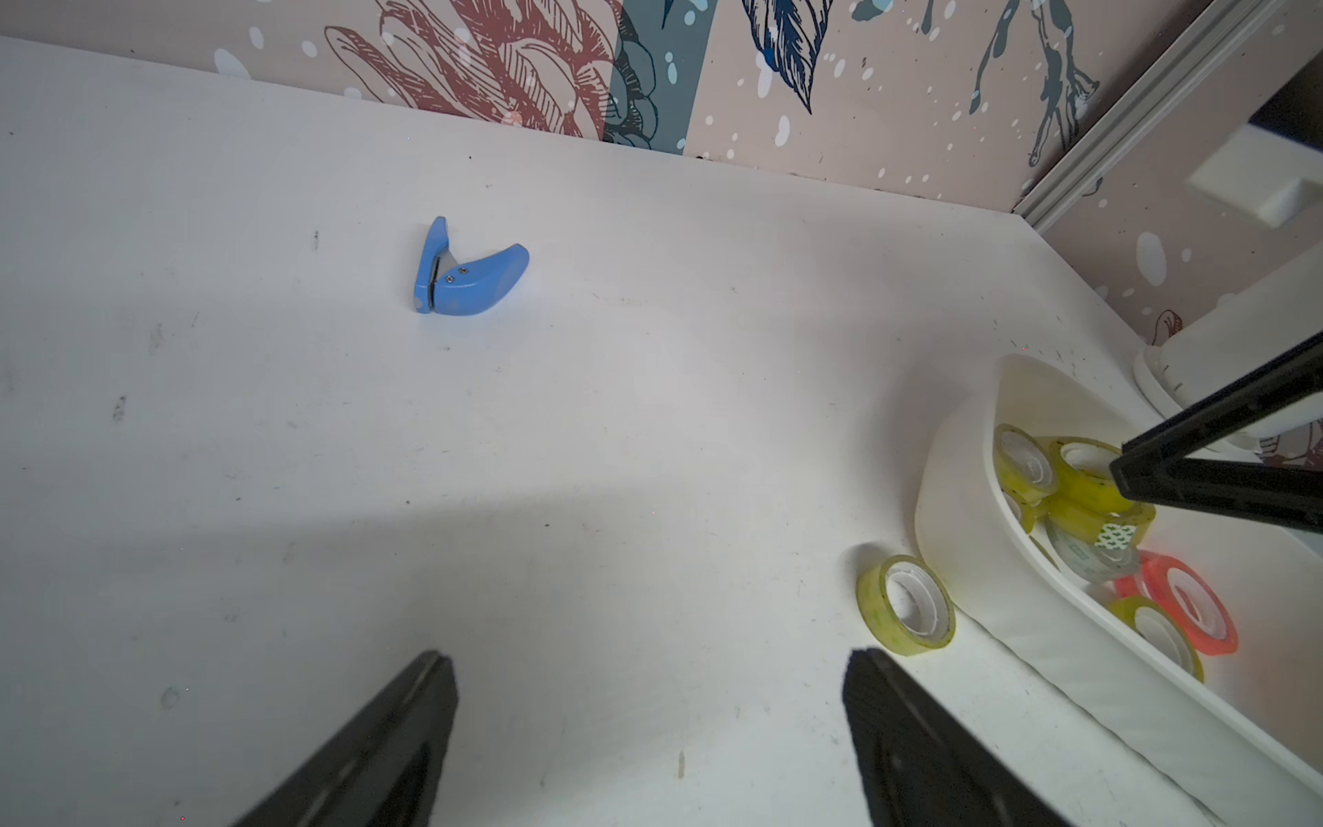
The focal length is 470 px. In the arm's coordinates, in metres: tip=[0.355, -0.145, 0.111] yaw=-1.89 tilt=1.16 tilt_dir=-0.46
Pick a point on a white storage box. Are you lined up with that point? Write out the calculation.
White storage box: pixel (1192, 730)
Spot straight below the gripper: (569, 724)
Gap right in the picture: about 0.263 m
Gap up in the picture: about 0.001 m
Picture right, in the arm's axes = (cos(yaw), sin(yaw)) = (cos(-1.89), sin(-1.89)) = (-0.314, -0.949)
Picture up, in the arm's axes = (-sin(yaw), cos(yaw)) = (0.949, -0.314)
Move = gap right * picture right + gap up * picture up = 0.263 * (-0.314, -0.949) + 0.001 * (0.949, -0.314) = (-0.082, -0.250) m
New position = tip + move = (0.355, -0.145) + (-0.082, -0.250) = (0.273, -0.395) m
Length of the move = sqrt((-0.082)^2 + (-0.250)^2) = 0.263 m
Lined up (within 0.02 m)? 0.263 >= 0.02, so no
